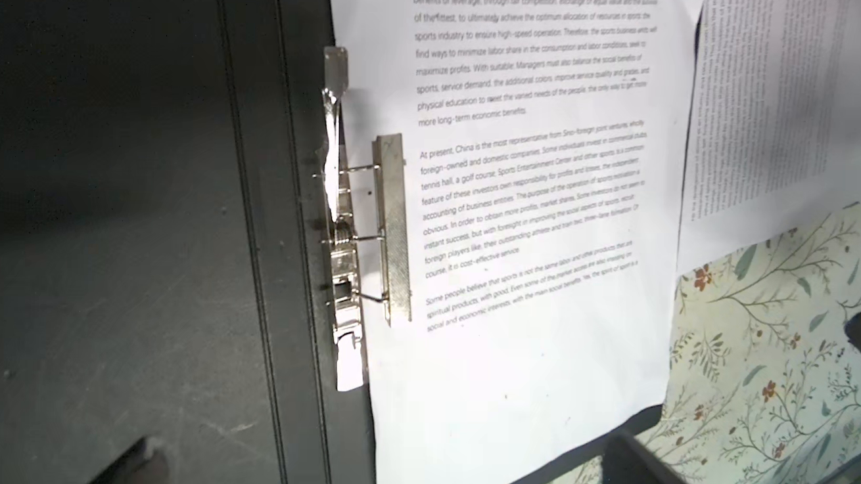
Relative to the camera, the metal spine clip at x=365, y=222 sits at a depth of 180 mm.
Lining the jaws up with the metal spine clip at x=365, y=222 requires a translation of 5 mm to the left and 2 mm up.
